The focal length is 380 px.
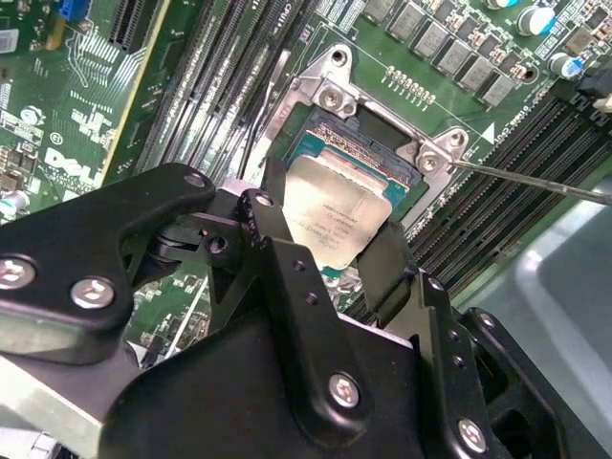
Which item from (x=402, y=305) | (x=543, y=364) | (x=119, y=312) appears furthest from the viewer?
(x=543, y=364)

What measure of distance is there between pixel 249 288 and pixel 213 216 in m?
0.026

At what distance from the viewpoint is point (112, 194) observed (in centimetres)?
8.6

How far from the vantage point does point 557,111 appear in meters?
0.140

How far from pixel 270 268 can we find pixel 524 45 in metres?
0.122

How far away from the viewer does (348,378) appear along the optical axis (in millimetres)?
66

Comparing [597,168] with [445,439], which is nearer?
[445,439]

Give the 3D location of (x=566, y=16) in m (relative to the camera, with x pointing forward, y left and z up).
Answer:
(0.127, -0.089, 0.071)

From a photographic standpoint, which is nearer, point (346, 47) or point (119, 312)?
point (119, 312)

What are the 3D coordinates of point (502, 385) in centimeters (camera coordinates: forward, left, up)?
(10.1, -5.3, -4.3)

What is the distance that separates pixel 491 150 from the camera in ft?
0.500

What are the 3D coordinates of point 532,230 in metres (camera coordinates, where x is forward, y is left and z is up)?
(0.169, -0.102, -0.002)

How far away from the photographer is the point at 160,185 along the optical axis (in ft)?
0.320

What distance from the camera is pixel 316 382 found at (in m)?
0.062

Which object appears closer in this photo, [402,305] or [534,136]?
[402,305]

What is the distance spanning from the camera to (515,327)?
16.1 centimetres

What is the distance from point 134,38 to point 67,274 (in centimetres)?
10.0

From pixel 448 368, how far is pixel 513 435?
3.0cm

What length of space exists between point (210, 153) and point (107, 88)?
0.046m

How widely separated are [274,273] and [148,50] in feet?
0.250

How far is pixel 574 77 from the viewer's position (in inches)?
5.21

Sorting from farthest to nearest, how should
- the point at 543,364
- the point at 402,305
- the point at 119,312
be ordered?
the point at 543,364, the point at 402,305, the point at 119,312

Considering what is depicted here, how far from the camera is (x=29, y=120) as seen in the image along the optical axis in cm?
15.2
